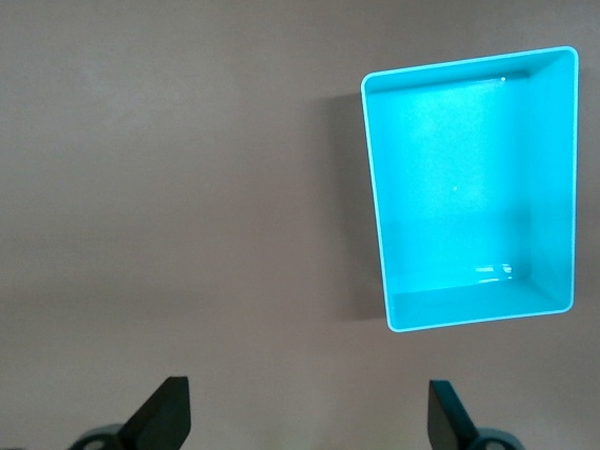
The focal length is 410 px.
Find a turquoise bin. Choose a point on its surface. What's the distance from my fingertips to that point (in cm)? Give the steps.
Where the fingertips would meet: at (312, 388), depth ~ 16.4 cm
Turquoise bin: at (474, 138), depth ~ 56.4 cm
Forward = object depth - fingertip depth = 56.4 - 16.4 = 40.0 cm
Right of the fingertips ~ 19.8 cm
Down from the fingertips ~ -20.2 cm
Total distance = sqrt(forward**2 + right**2 + down**2) = sqrt(40.0**2 + 19.8**2 + (-20.2)**2) = 49.0 cm
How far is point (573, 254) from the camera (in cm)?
50.5
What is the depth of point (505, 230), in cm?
59.7
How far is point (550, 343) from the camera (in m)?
0.645
